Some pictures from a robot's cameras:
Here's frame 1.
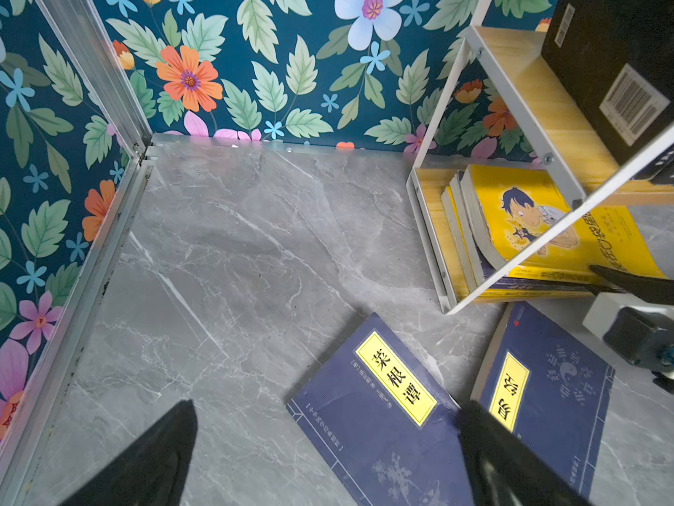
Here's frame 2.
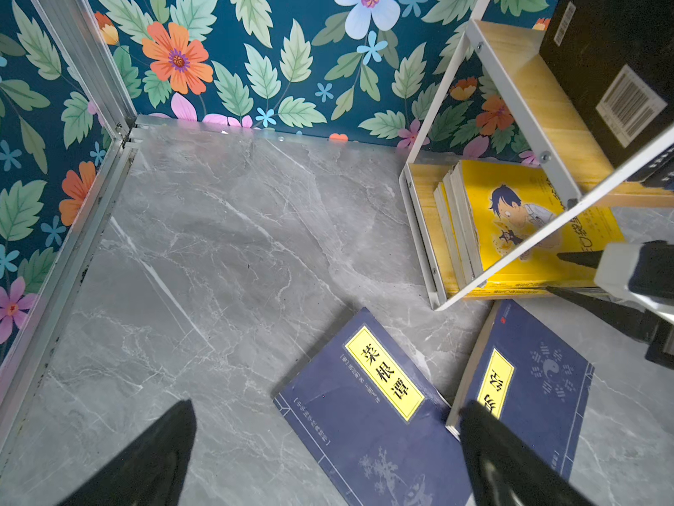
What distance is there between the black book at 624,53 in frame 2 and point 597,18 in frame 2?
3.7 centimetres.
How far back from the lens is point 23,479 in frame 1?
24.6 centimetres.
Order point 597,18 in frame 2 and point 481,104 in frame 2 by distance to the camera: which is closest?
Point 597,18 in frame 2.
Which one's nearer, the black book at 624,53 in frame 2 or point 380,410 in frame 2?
The black book at 624,53 in frame 2.
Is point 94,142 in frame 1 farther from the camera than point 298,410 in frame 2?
Yep.
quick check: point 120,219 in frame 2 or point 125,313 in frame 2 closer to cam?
Point 125,313 in frame 2.
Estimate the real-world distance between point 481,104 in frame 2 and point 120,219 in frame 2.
54.3 centimetres.
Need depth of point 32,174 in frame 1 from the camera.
30.7 centimetres.
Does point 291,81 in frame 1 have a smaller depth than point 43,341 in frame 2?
Nope.
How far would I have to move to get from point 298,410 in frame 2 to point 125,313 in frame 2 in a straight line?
20.4 centimetres.
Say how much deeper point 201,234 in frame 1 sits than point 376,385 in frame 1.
7.8 centimetres.
